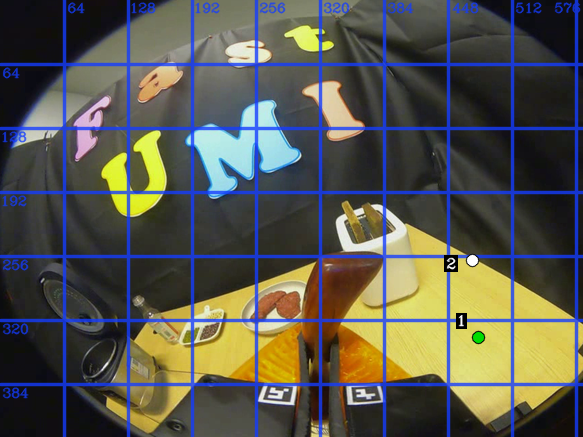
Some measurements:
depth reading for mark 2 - 33.9 cm
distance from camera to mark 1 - 17.7 cm
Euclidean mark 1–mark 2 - 22.2 cm
